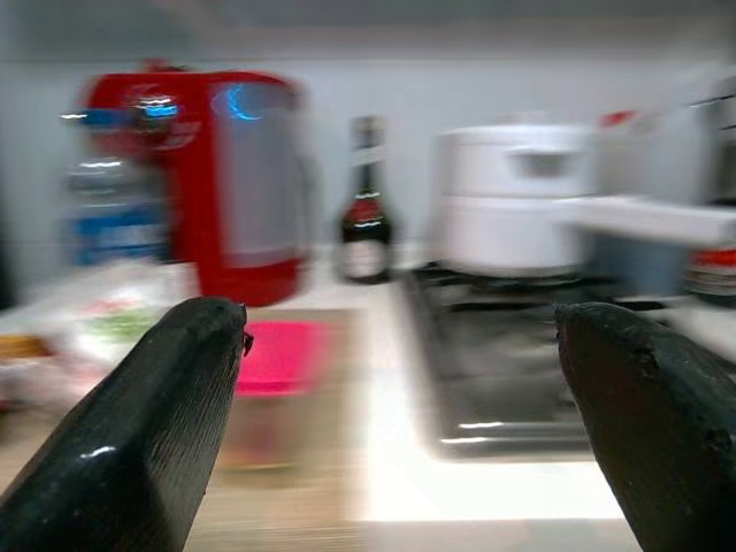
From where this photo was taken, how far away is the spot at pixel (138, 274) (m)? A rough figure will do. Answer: 0.29m.
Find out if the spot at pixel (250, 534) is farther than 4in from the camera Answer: Yep.
